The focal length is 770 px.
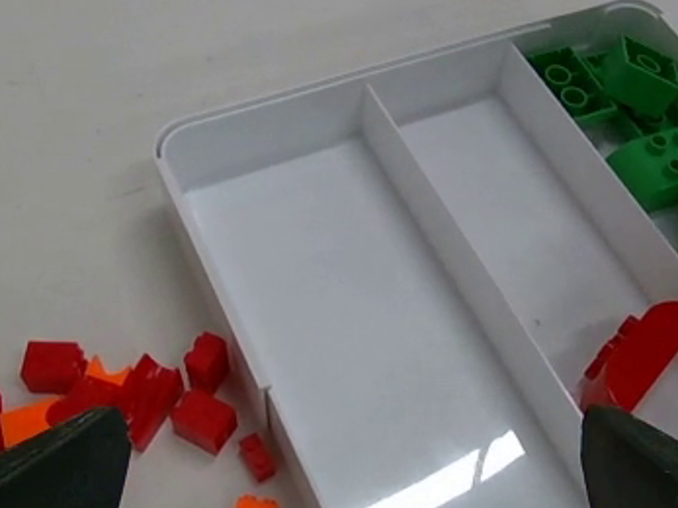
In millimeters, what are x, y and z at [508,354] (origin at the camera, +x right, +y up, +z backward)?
(72, -43, -317)

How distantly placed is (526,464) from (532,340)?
4.9 cm

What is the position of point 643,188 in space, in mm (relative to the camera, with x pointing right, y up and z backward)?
(145, 31, -362)

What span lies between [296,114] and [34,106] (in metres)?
0.140

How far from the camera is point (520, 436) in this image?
303 mm

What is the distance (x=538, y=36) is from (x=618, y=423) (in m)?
0.306

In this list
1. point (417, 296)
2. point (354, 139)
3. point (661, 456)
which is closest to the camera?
point (661, 456)

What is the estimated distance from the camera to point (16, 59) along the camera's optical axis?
421mm

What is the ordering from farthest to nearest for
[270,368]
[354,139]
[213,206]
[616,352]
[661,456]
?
1. [354,139]
2. [213,206]
3. [270,368]
4. [616,352]
5. [661,456]

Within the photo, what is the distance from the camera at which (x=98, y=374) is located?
30.0 centimetres

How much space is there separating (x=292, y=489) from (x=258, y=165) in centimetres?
15.8

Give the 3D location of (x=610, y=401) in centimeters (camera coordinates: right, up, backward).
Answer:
(10.3, -5.6, -28.2)

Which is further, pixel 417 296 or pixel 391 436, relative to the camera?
pixel 417 296

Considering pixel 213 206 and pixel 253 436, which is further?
pixel 213 206

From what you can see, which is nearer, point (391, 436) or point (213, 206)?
point (391, 436)

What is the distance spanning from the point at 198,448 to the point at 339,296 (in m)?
0.089

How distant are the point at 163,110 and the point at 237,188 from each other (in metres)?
0.069

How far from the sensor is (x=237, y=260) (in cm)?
34.5

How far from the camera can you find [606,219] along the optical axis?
14.04 inches

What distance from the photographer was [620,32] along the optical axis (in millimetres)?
415

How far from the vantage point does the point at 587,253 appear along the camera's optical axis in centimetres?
35.7

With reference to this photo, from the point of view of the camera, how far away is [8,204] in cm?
36.4

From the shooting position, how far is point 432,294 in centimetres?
34.0
